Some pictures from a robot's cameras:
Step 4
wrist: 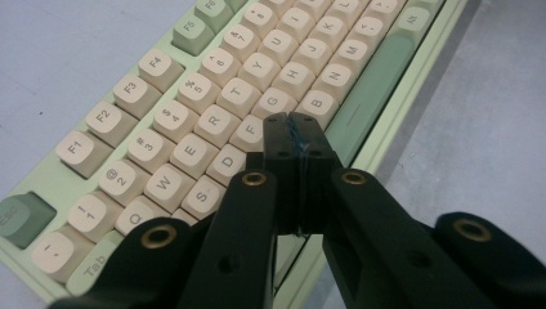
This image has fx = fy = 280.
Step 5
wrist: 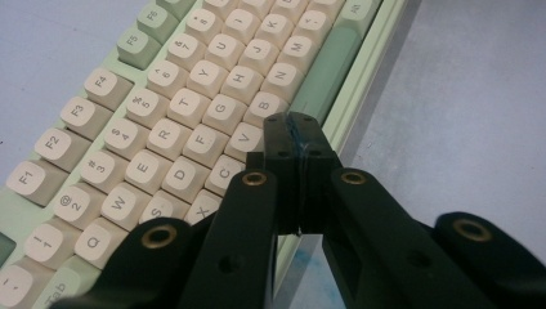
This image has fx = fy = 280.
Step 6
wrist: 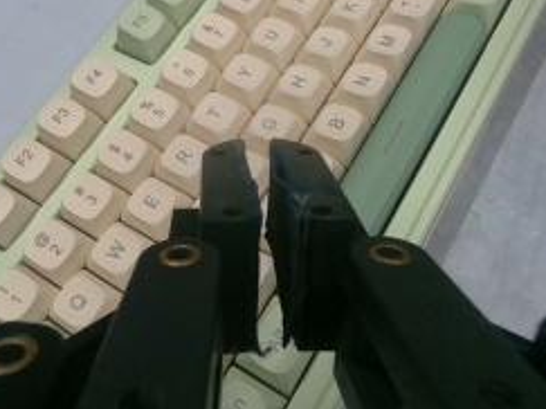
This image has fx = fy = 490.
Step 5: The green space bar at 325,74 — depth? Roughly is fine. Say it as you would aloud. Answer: Fourteen centimetres.
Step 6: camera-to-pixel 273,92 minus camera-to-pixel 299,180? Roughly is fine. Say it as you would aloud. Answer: Seven centimetres.
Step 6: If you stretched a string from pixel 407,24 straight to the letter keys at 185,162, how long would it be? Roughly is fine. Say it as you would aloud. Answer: Nine centimetres.
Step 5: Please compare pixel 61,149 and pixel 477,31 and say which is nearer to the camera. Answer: Pixel 61,149.
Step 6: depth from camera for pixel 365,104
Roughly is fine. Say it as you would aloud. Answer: Sixteen centimetres.
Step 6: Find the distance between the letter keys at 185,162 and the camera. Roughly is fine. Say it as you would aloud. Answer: Sixteen centimetres.
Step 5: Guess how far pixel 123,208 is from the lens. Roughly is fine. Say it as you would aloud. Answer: Twelve centimetres.
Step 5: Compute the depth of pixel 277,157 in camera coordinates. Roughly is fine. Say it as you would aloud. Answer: Eight centimetres.
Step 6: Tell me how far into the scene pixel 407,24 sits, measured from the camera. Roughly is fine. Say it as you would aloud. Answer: Eighteen centimetres.
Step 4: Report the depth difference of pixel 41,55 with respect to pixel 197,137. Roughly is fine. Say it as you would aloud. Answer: Eight centimetres.
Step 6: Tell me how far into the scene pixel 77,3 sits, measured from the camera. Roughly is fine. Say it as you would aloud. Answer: Twenty-five centimetres.
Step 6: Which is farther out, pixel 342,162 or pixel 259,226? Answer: Pixel 342,162.
